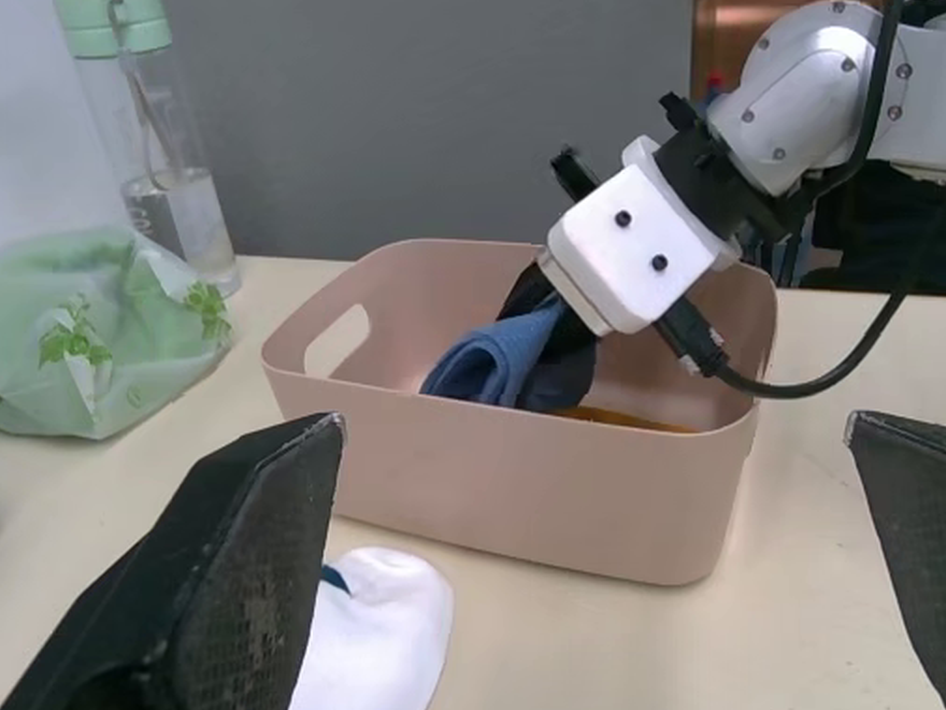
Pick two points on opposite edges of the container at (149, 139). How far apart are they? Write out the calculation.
Physical size ≈ 6.9 cm
Edges: (107, 153), (195, 125)
Size in pixels = √((195 - 107)² + (153 - 125)²) = 92 px
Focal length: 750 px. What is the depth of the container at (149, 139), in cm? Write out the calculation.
Depth = focal length × physical size / size in pixels = 750 × 6.9 / 92 = 56.2 cm
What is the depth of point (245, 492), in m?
0.07
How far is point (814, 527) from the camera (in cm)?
35.2
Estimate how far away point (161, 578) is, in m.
0.06
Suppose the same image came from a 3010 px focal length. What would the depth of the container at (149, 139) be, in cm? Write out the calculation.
Depth = focal length × physical size / size in pixels = 3010 × 6.9 / 92 = 225.8 cm
